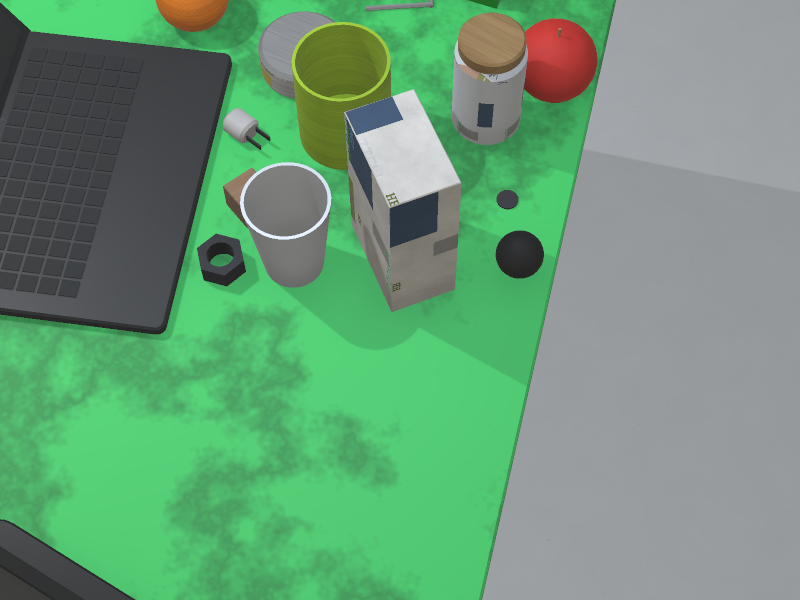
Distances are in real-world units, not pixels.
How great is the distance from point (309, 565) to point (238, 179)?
358 millimetres

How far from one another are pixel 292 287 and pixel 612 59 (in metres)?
1.057

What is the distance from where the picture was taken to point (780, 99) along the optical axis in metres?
2.138

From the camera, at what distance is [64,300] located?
1.254m

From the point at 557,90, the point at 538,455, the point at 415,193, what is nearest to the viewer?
the point at 415,193

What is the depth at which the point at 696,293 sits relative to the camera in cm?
198.3

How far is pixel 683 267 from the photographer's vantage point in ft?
6.569

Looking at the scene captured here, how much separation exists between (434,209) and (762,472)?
0.897 meters

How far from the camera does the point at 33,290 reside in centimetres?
125.8

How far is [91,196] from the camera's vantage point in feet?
4.279

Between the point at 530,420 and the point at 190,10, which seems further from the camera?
the point at 530,420

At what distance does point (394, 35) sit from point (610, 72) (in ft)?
2.716

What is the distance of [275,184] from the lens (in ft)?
4.031

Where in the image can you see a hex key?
[400, 6]

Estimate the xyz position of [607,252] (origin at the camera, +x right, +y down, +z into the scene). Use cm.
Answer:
(29.3, -6.7, 201.4)

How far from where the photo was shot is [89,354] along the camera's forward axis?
1.243 metres

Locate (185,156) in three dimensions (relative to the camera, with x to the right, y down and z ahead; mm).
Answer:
(-199, -133, 1326)

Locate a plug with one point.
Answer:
(243, 127)

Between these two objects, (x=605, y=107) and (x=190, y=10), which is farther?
(x=605, y=107)
